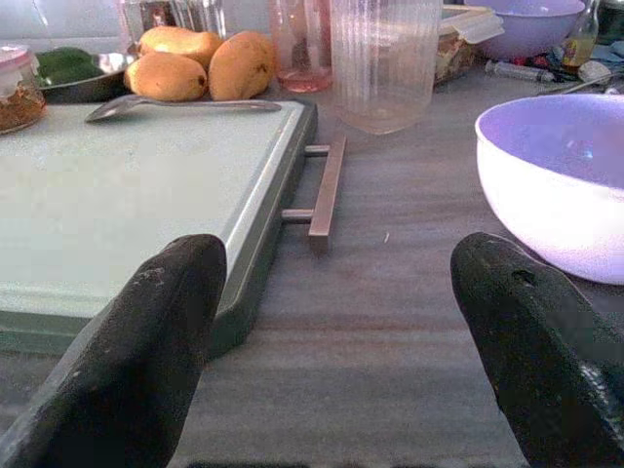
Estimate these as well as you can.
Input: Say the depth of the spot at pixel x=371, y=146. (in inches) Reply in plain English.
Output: The spot at pixel x=371, y=146 appears at a camera distance of 12.4 inches.
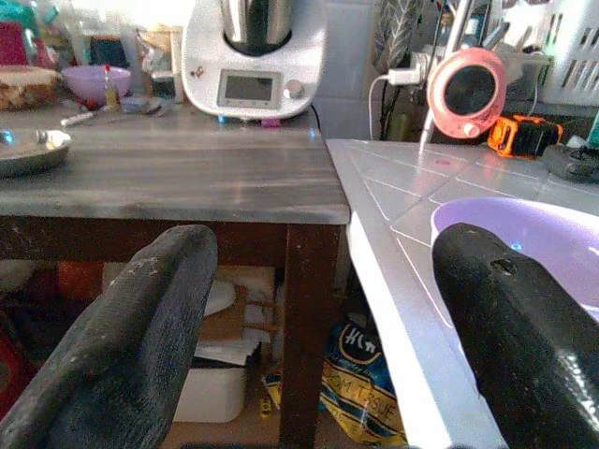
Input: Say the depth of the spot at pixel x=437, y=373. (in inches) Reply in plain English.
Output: The spot at pixel x=437, y=373 appears at a camera distance of 8.0 inches.
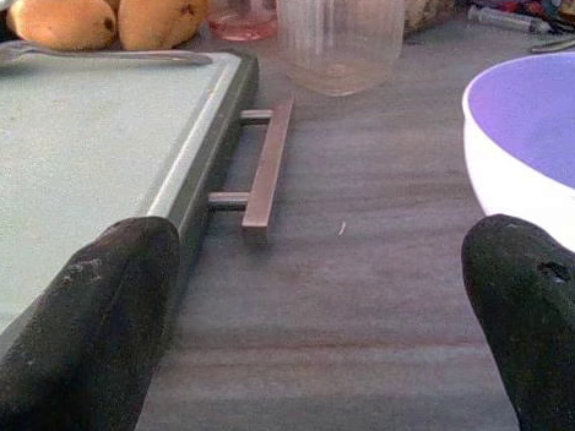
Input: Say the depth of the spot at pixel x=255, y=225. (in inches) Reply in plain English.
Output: The spot at pixel x=255, y=225 appears at a camera distance of 7.9 inches.
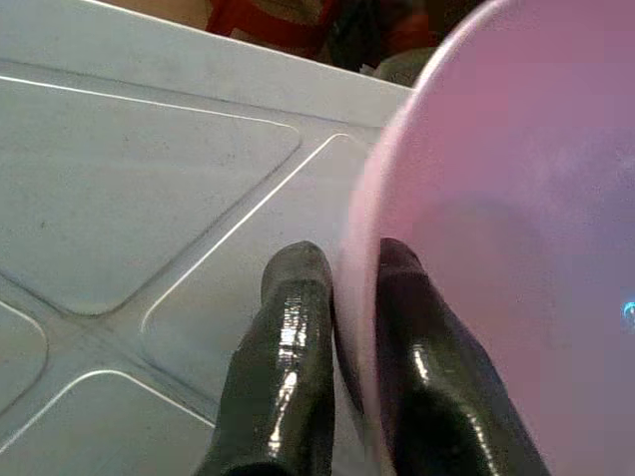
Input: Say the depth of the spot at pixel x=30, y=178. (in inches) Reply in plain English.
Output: The spot at pixel x=30, y=178 appears at a camera distance of 3.4 inches.
